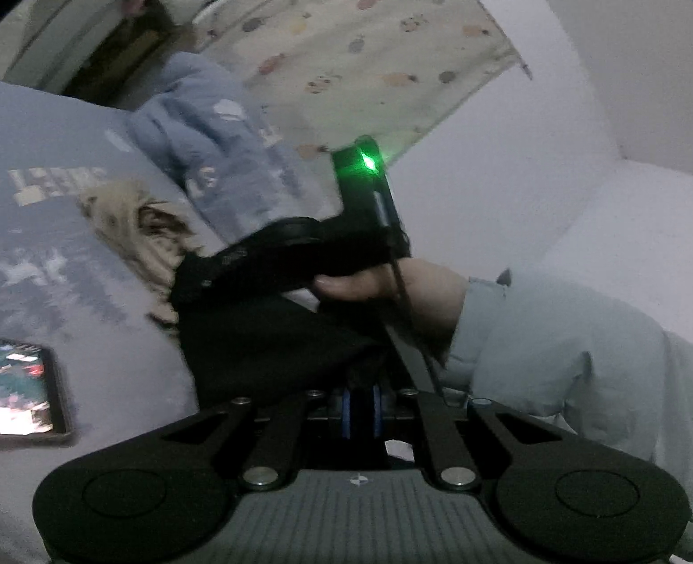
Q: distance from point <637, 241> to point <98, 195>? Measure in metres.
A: around 1.974 m
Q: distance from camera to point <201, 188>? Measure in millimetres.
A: around 694 mm
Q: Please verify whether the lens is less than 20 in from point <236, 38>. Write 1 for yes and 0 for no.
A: 0
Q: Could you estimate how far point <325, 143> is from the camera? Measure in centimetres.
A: around 130.8 cm
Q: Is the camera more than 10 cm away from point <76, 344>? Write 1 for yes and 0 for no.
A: 1
